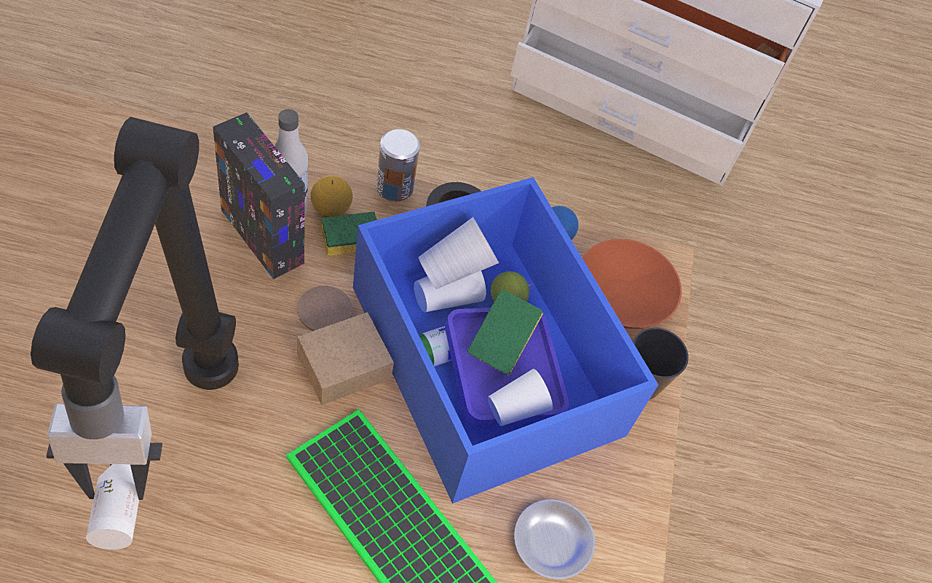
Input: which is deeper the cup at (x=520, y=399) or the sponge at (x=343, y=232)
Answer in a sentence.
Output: Comparing how far the cup at (x=520, y=399) and the sponge at (x=343, y=232) are from the camera, the farther is the sponge.
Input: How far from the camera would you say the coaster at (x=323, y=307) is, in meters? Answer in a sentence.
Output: The estimated depth of the coaster at (x=323, y=307) from the camera is 1.62 meters.
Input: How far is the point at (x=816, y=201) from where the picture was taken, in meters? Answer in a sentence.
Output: Relative to the camera, the point at (x=816, y=201) sits at a depth of 2.82 meters.
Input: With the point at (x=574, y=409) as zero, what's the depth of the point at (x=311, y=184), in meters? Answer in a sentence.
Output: The offset in depth of the point at (x=311, y=184) relative to the point at (x=574, y=409) is 0.37 meters.
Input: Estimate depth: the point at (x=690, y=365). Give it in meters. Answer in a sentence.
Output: In camera coordinates, the point at (x=690, y=365) has a depth of 2.46 meters.
